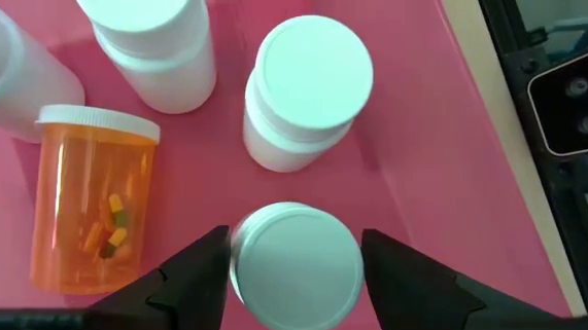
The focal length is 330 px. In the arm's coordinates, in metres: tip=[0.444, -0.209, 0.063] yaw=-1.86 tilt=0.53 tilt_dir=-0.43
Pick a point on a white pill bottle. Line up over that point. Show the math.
White pill bottle: at (298, 269)
Going straight down, the gripper lands at: (301, 246)
Error right in the image ≈ -0.004 m
Error up in the image ≈ -0.007 m
Image right, in the arm's axes = (cos(yaw), sin(yaw)) = (cos(-1.86), sin(-1.86)) = (-0.285, -0.958)
Image up, in the arm's axes = (-sin(yaw), cos(yaw)) = (0.958, -0.285)
Move = error right × image right + error up × image up = -0.004 × (-0.285, -0.958) + (-0.007) × (0.958, -0.285) = (-0.006, 0.006) m
Goal = tip + move = (0.444, -0.209) + (-0.006, 0.006) = (0.438, -0.203) m
Distance to move = √((-0.006)² + 0.006²) = 0.008 m
Lined up already (within 0.02 m)? 0.008 < 0.02, so yes
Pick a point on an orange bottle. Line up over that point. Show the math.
Orange bottle: at (94, 206)
Going straight down, the gripper lands at: (301, 246)
Error right in the image ≈ -0.075 m
Error up in the image ≈ 0.015 m
Image right, in the arm's axes = (cos(yaw), sin(yaw)) = (cos(-1.86), sin(-1.86)) = (-0.285, -0.958)
Image up, in the arm's axes = (-sin(yaw), cos(yaw)) = (0.958, -0.285)
Move = error right × image right + error up × image up = -0.075 × (-0.285, -0.958) + 0.015 × (0.958, -0.285) = (0.036, 0.068) m
Goal = tip + move = (0.444, -0.209) + (0.036, 0.068) = (0.480, -0.141) m
Distance to move = √(0.036² + 0.068²) = 0.077 m
Lined up already (within 0.02 m)? 0.077 ≥ 0.02, so no
